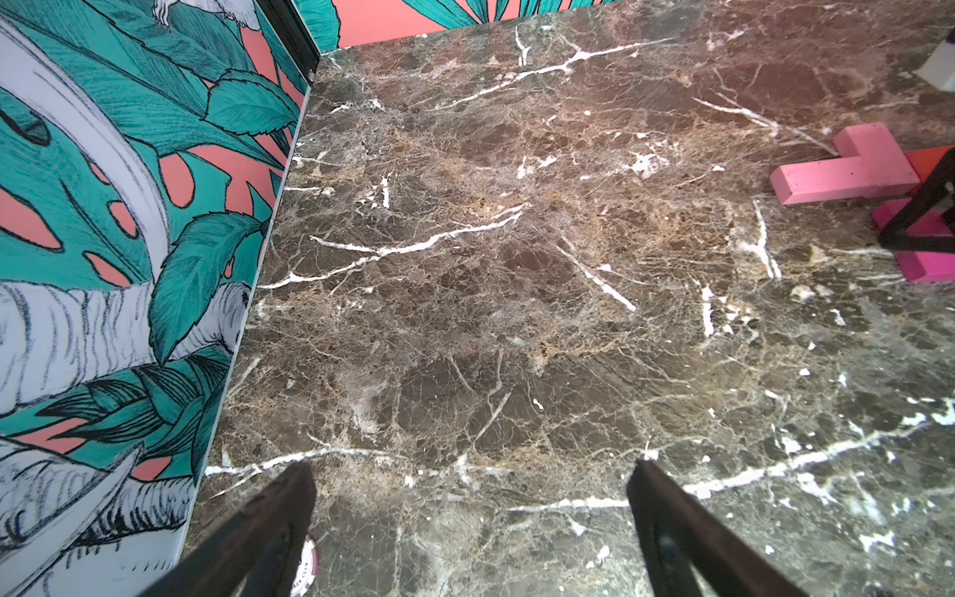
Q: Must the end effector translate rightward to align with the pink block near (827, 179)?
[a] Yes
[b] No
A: [a] Yes
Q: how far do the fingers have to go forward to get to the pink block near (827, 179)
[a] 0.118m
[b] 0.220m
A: [b] 0.220m
